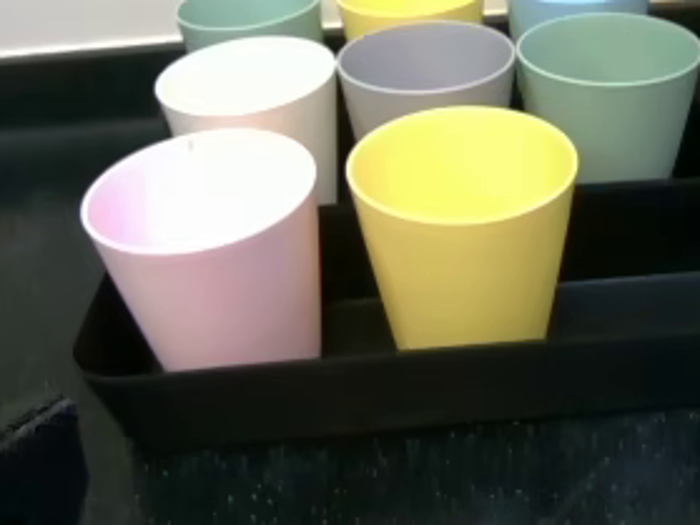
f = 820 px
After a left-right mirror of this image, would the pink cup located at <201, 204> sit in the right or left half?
right
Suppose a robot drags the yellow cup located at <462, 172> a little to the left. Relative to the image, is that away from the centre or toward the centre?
toward the centre
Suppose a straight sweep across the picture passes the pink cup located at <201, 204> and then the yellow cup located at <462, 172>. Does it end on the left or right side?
right
